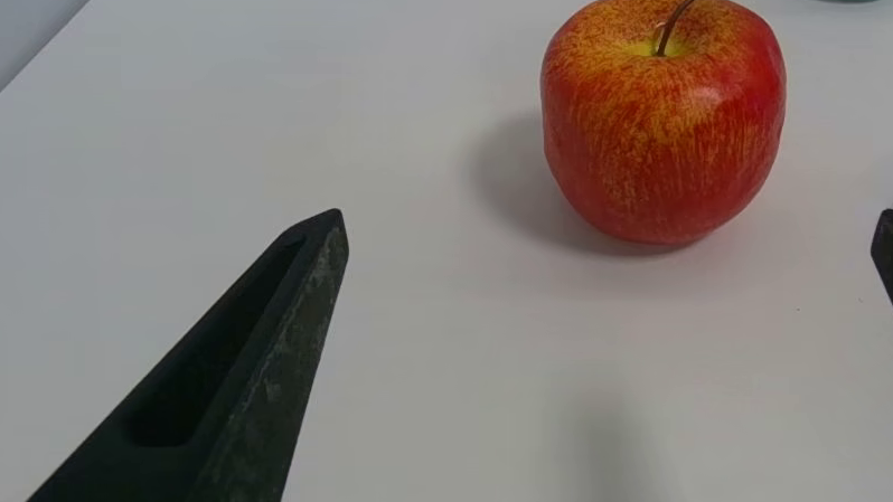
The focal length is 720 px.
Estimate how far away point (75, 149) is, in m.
0.287
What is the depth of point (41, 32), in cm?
35.2
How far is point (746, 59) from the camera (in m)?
0.206
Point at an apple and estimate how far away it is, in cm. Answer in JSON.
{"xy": [663, 67], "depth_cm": 20.3}
